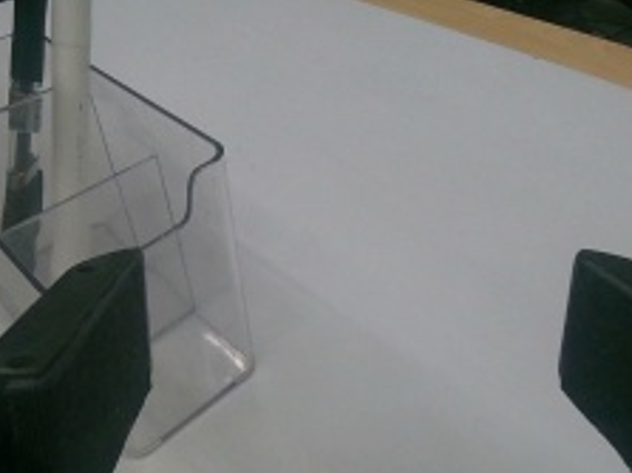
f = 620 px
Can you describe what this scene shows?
A clear plastic holder with a white stick-like item and a dark item in it stands on a white surface at the left. Two dark gripper fingers reach in from the lower left and right, and a light wooden edge shows at the top right.
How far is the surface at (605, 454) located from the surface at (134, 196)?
7.2 inches.
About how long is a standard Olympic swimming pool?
A standard Olympic swimming pool is 50 metres long.
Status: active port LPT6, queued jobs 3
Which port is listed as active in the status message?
LPT6
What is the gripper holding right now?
Nothing.
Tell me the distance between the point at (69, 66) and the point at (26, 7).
1.4 inches.
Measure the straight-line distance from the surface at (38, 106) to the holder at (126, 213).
2.0 inches.
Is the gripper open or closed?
The gripper is open.
